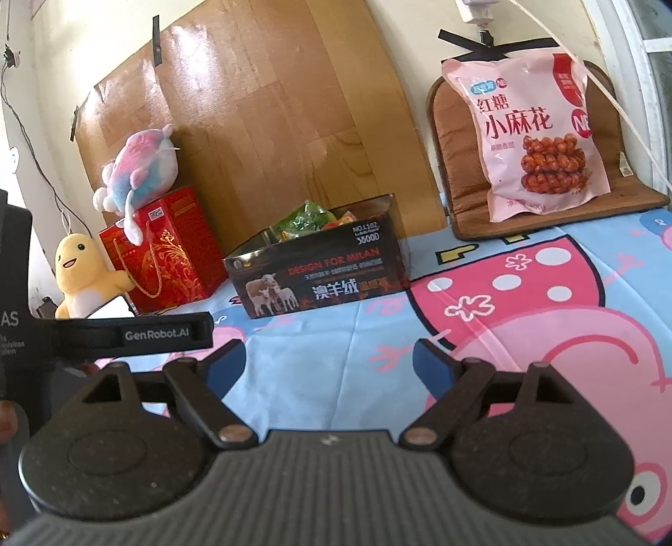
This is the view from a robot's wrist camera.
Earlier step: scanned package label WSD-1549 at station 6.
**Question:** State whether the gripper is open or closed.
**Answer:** Open.

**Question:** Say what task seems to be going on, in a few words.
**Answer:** Possibly picking up or sorting snacks.

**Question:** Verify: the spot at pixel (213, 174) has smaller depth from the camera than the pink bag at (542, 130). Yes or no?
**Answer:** no

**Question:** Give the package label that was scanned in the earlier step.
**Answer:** The scanned package label was WSD-1549.

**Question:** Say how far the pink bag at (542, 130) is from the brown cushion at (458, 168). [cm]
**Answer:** 15.9 cm

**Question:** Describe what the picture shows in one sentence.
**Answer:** A black gripper faces a surface with a blue and pink cartoon-print cover, on which sit a pink snack bag against a brown cushion, an open black box, a red box, a plush toy and a yellow duck-like toy.

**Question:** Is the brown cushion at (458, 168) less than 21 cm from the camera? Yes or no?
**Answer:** no

